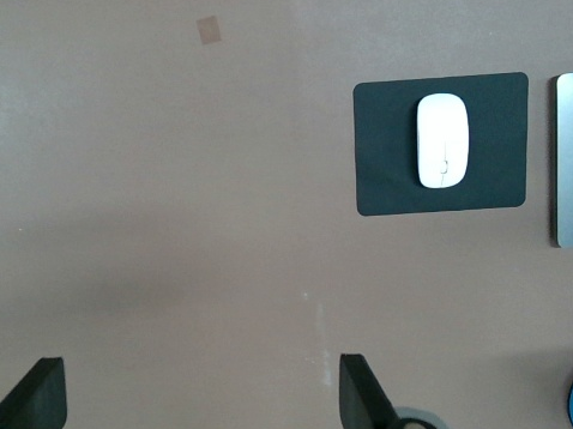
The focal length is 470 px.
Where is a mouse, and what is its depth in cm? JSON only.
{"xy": [441, 112], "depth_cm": 54.1}
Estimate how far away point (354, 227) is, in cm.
58.2
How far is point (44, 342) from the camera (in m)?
0.620
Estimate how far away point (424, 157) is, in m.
0.549
